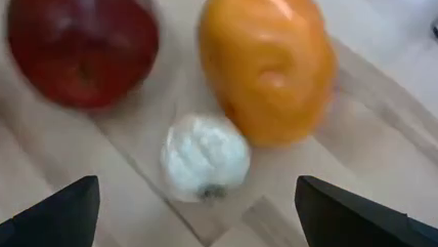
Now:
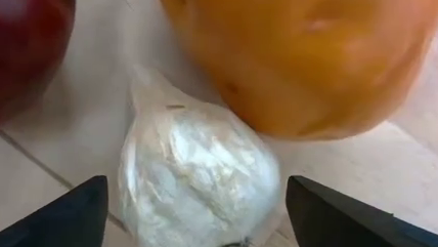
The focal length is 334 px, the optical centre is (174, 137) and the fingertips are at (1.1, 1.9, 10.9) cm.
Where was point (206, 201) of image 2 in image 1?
[204, 154]
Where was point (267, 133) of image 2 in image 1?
[249, 136]
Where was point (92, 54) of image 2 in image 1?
[156, 85]
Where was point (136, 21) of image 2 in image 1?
[186, 71]
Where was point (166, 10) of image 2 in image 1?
[203, 67]
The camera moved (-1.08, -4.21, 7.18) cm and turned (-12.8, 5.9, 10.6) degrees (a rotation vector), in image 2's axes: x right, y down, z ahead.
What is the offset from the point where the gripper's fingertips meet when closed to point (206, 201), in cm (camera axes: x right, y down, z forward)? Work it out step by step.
Same point in image 1: (204, 154)
Lens distortion: small
Corrected for the turn = (204, 154) rotated by (12.8, -5.9, -10.6) degrees = (165, 77)
Shift in y = 77 − 201 = -124 px
Pixels from centre = 77 − 137 = -60 px
Depth = (focal length × move down − pixels from centre × move ahead) ÷ shift = (334 × (-4.21) − (-60) × 7.18) ÷ (-124) = (-1406.14 − (-430.8)) ÷ (-124) = -975.34 ÷ (-124) = 7.9 cm
Right of the camera = (x − centre x) × depth ÷ focal length = (206 − 174) × 7.9 ÷ 334 = 0.8 cm
Down from the camera = (y − centre y) × depth ÷ focal length = (201 − 137) × 7.9 ÷ 334 = 1.5 cm
From the fingertips = (right, down, depth) − fingertips = (0.8, 1.5, 7.9) − (1.1, 1.9, 10.9) = (-0.3, -0.4, -3.0) cm
Between the fingers? maybe
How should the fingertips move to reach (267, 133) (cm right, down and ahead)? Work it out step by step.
Same point in image 1: (249, 136)
Lens distortion: small
Corrected for the turn = (249, 136) rotated by (12.8, -5.9, -10.6) degrees = (207, 50)
Shift in y = 50 − 133 = -83 px
Pixels from centre = 50 − 137 = -87 px
Depth = (focal length × move down − pixels from centre × move ahead) ÷ shift = (334 × (-4.21) − (-87) × 7.18) ÷ (-83) = (-1406.14 − (-624.66)) ÷ (-83) = -781.48 ÷ (-83) = 9.4 cm
Right of the camera = (x − centre x) × depth ÷ focal length = (267 − 174) × 9.4 ÷ 334 = 2.6 cm
Down from the camera = (y − centre y) × depth ÷ focal length = (133 − 137) × 9.4 ÷ 334 = -0.1 cm
From the fingertips = (right, down, depth) − fingertips = (2.6, -0.1, 9.4) − (1.1, 1.9, 10.9) = (1.5, -2.0, -1.5) cm
Between the fingers? no
